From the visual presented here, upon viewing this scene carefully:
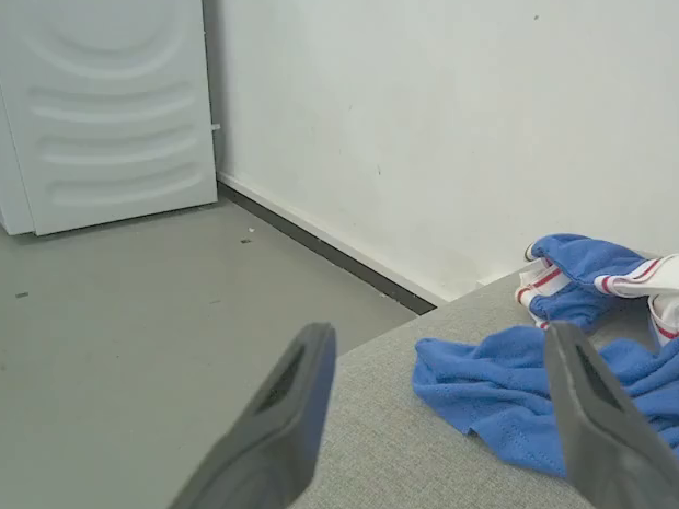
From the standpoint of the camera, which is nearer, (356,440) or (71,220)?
(356,440)

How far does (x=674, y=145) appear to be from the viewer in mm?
611

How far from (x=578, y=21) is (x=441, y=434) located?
23.80 inches

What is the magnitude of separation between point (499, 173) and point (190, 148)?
846 millimetres

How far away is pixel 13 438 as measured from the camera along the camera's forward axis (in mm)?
866

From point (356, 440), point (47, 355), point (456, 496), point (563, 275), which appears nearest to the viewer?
point (456, 496)

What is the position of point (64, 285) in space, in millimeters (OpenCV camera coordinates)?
(-572, 67, 1282)

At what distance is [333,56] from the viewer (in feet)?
3.547

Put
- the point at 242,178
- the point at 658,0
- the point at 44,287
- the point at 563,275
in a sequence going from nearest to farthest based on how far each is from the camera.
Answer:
the point at 563,275, the point at 658,0, the point at 44,287, the point at 242,178

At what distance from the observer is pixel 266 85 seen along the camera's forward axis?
1297 millimetres

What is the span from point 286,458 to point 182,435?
2.770 feet

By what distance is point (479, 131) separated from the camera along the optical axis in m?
0.854

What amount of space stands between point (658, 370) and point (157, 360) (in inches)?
35.47

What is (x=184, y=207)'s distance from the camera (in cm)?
149.3

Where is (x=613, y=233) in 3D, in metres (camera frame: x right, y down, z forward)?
(0.384, -0.029, 0.709)

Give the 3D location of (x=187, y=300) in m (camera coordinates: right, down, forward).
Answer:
(-0.306, 0.097, 1.211)

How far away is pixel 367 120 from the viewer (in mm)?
1061

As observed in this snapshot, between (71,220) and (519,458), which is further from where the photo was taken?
(71,220)

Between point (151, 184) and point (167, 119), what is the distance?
0.530ft

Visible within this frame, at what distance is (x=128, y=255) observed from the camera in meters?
1.408

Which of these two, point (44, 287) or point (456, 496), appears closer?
point (456, 496)

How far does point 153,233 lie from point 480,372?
4.364ft

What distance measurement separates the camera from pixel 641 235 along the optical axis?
2.223 feet
